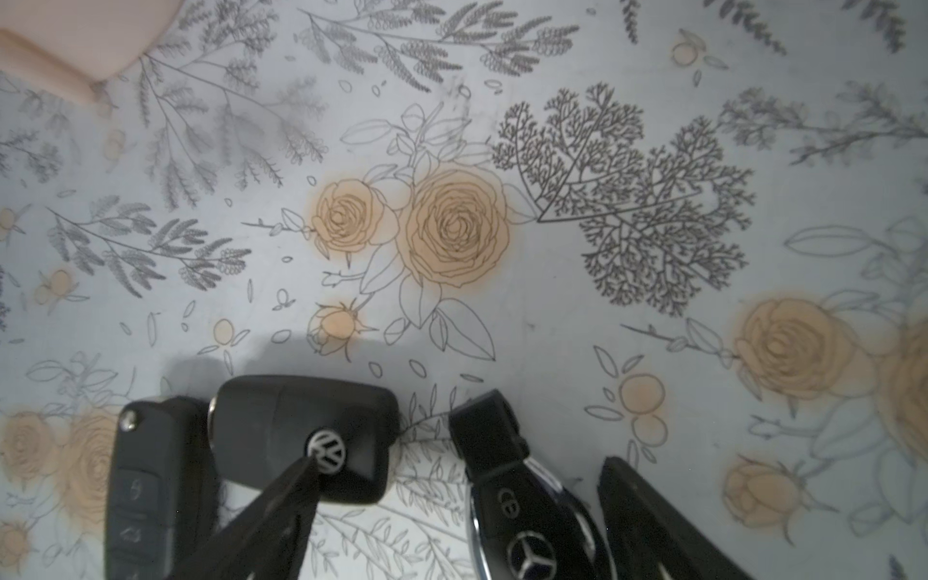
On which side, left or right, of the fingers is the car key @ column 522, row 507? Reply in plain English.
Hmm, right.

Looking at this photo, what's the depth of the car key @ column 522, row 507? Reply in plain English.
That's 90 mm.

